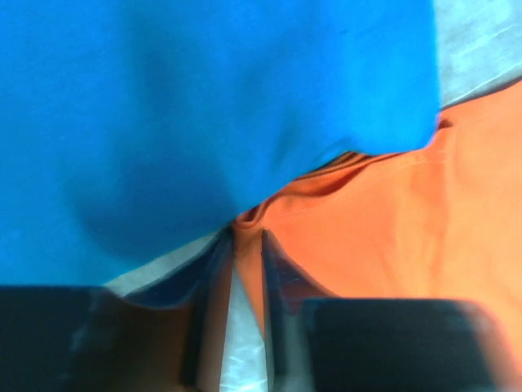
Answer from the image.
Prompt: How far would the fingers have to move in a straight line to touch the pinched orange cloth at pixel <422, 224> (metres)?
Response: 0.120 m

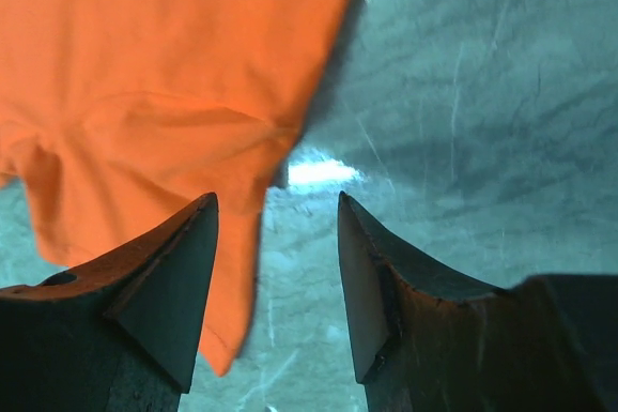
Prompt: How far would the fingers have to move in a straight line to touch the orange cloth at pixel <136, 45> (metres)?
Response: 0.104 m

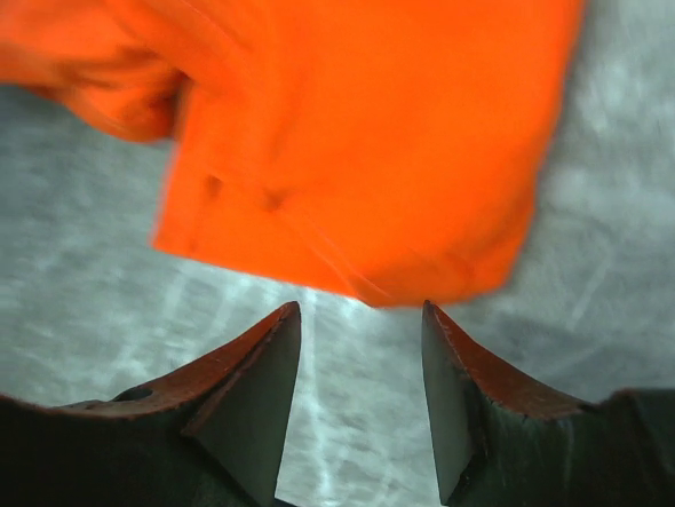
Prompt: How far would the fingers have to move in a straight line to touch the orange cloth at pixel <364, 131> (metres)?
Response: 0.067 m

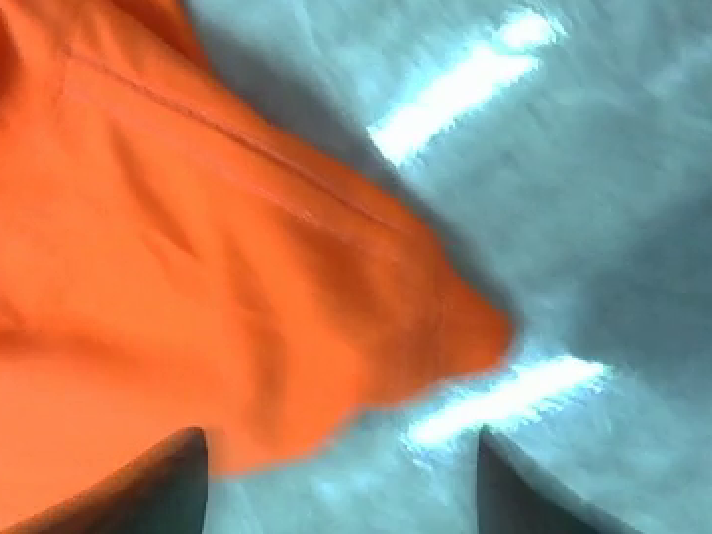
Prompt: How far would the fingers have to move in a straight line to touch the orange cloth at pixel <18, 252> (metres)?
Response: 0.135 m

